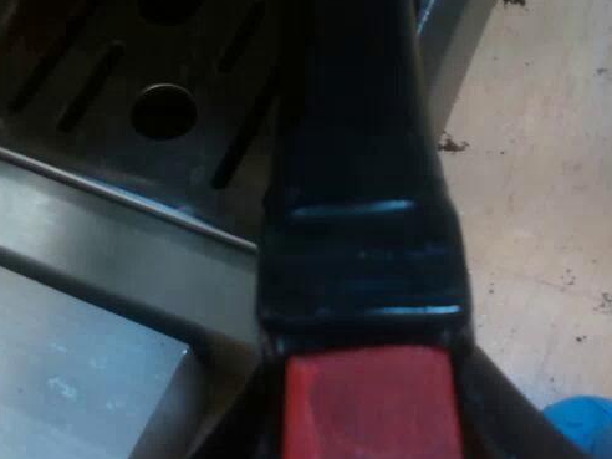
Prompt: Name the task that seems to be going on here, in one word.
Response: Coffee-making

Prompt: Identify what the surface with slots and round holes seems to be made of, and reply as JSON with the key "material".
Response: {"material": "metal"}

Prompt: What is the Euclidean distance between the spot at [365, 107] and the slotted tray at [113, 78]?
Response: 13.7 cm

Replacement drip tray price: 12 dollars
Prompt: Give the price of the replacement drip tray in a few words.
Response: 12 dollars

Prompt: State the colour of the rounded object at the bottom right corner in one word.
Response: Blue

